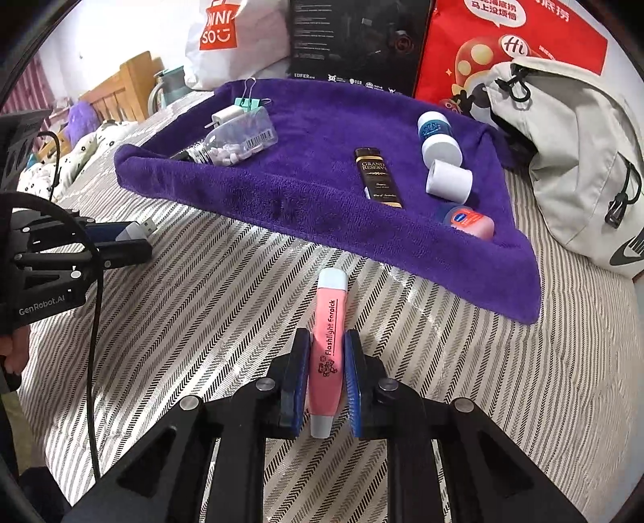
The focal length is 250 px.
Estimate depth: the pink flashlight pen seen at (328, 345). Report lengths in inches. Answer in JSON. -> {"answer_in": 4.5}
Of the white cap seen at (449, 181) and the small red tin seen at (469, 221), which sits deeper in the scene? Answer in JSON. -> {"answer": "white cap"}
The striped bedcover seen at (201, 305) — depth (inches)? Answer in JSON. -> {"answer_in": 5.3}
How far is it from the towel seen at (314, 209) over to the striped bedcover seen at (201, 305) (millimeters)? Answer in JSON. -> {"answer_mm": 88}
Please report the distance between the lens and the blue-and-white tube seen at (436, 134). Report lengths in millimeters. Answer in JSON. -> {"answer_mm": 175}
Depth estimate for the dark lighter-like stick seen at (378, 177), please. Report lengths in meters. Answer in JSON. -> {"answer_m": 0.172}
